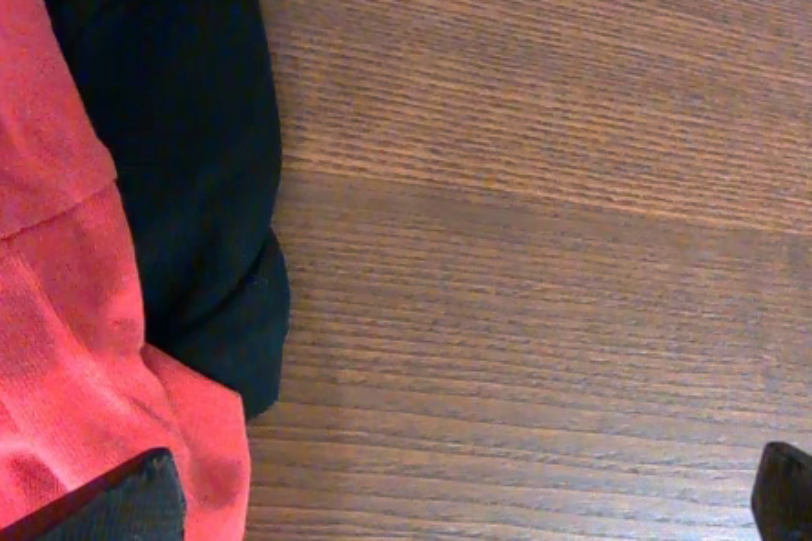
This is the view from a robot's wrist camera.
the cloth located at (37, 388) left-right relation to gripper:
Left.
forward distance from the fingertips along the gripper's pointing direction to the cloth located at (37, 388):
0.02 metres.
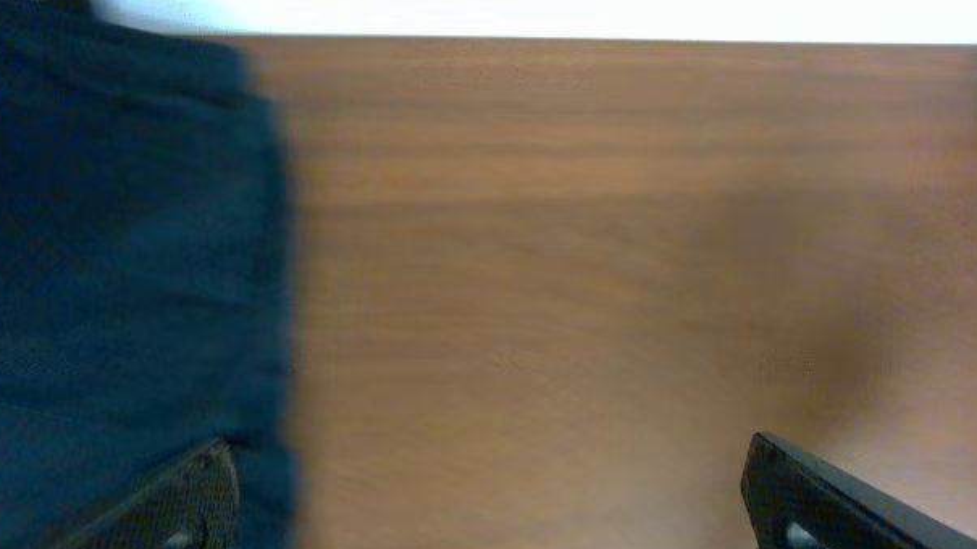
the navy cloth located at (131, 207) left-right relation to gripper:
Left.
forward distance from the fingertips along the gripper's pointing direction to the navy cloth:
0.23 metres.
